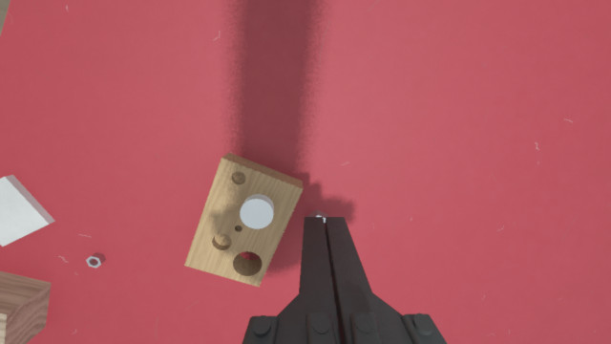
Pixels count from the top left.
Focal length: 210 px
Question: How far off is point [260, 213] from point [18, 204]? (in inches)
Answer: ~9.3 inches.

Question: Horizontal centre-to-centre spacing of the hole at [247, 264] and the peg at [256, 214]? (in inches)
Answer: ~2.5 inches.

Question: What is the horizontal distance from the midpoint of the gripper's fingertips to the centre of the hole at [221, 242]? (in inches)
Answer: ~4.3 inches.

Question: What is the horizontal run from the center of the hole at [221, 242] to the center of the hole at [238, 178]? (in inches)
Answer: ~2.7 inches.

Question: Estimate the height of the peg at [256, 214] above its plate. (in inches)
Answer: ~0.5 inches.

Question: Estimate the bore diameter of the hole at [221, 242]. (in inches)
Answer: ~0.7 inches.

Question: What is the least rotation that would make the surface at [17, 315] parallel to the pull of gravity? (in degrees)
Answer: ~0°.

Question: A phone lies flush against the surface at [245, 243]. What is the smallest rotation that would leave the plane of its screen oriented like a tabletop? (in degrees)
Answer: ~0°.

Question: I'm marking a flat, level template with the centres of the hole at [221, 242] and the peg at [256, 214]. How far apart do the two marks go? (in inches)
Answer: ~2.0 inches.

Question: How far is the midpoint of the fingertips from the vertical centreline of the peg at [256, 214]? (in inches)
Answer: ~2.3 inches.

